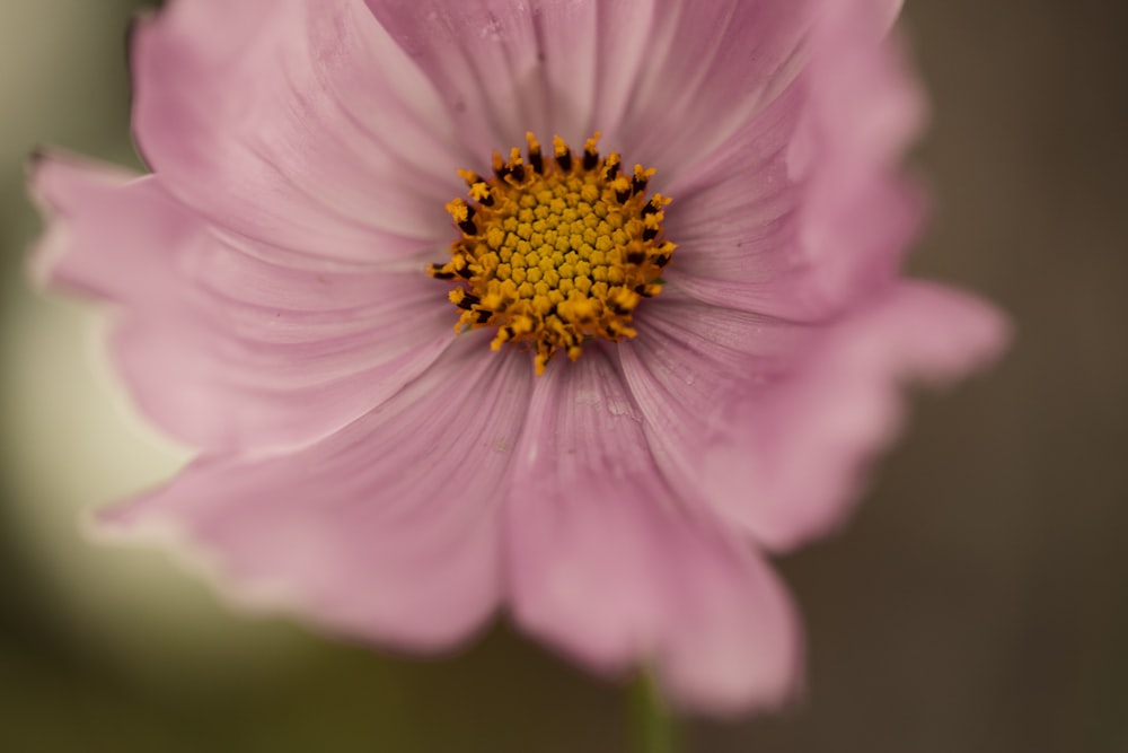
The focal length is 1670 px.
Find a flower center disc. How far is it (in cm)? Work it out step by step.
Location: (555, 250)
Opposite edges: (451, 295), (668, 200)
Size in the image = √((668 − 451)² + (295 − 200)²) = 237 px
Real size ≈ 1.6 cm
Depth = focal length × real size ÷ size in the image = 1670 × 1.6 ÷ 237 = 11.3 cm
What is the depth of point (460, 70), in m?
0.117
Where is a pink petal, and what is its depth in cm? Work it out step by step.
Location: (367, 510)
Opposite edges: (109, 531), (509, 463)
Size in the image = √((509 − 109)² + (531 − 463)²) = 406 px
Real size ≈ 2.4 cm
Depth = focal length × real size ÷ size in the image = 1670 × 2.4 ÷ 406 = 9.9 cm
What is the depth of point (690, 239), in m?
0.117
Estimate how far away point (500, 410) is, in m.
0.114
